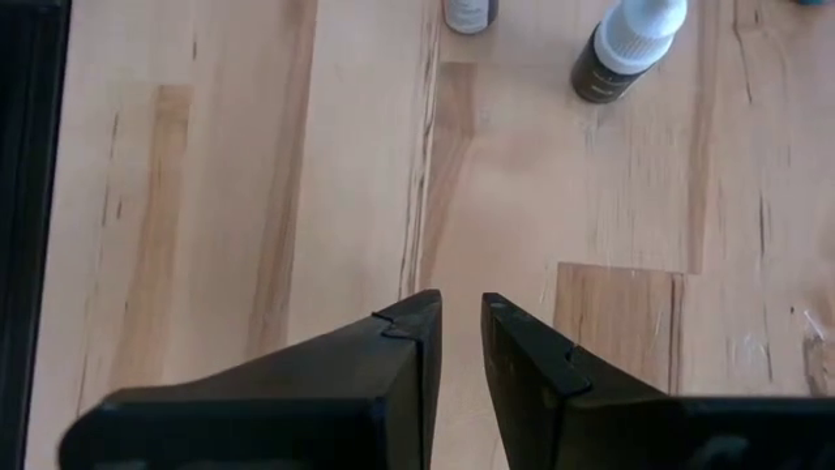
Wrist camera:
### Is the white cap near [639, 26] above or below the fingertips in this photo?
The white cap near [639, 26] appears above the fingertips in the photo.

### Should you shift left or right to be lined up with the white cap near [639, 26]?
I'd say right.

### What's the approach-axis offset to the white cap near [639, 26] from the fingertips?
Close to 11 mm.

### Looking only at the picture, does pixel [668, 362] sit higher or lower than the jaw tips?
Pixel [668, 362] is lower in the picture.

